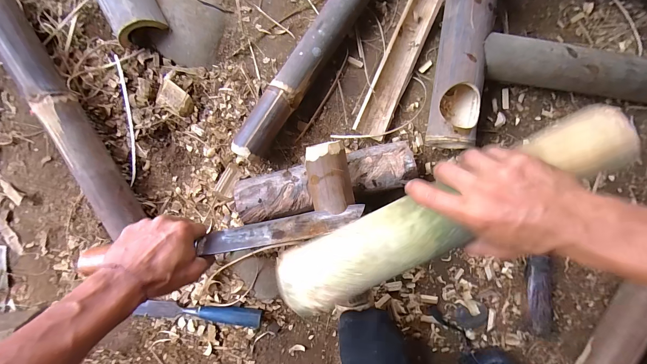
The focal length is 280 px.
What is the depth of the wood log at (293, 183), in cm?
42.6
